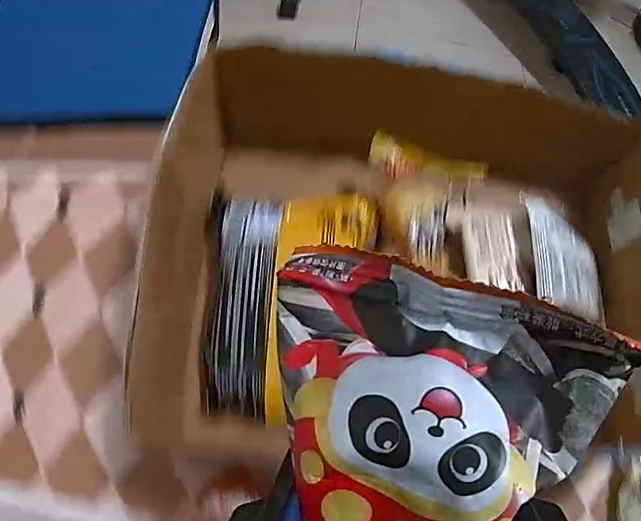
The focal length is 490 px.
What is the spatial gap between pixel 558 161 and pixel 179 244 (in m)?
0.303

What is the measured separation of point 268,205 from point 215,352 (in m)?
0.107

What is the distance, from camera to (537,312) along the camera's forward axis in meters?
0.082

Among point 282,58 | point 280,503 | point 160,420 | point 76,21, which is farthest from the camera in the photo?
point 76,21

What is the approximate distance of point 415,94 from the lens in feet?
1.076

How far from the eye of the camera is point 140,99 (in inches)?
28.27

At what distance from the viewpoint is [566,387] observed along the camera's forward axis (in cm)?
7.8

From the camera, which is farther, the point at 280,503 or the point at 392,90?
the point at 392,90

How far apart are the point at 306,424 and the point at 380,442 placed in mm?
16

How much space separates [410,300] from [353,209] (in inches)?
10.25

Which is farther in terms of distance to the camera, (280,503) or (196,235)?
(196,235)

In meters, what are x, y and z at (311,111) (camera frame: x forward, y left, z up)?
(0.356, 0.009, 0.112)

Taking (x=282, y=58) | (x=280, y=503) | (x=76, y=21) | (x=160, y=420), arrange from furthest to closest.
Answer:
1. (x=76, y=21)
2. (x=282, y=58)
3. (x=160, y=420)
4. (x=280, y=503)

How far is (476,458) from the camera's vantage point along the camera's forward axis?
0.076 m

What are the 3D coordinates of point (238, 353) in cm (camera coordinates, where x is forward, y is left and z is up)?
(29.4, 5.1, -5.6)

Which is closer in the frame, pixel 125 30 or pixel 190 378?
pixel 190 378

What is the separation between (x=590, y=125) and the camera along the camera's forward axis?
324mm

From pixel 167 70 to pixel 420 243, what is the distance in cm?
60.5

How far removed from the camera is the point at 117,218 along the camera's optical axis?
370 millimetres

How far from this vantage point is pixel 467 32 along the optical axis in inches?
61.87

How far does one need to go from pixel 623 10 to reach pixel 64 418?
8.278 ft

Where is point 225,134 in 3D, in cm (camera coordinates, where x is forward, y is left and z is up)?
(37.2, 7.7, 10.0)

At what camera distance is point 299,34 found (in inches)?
58.42
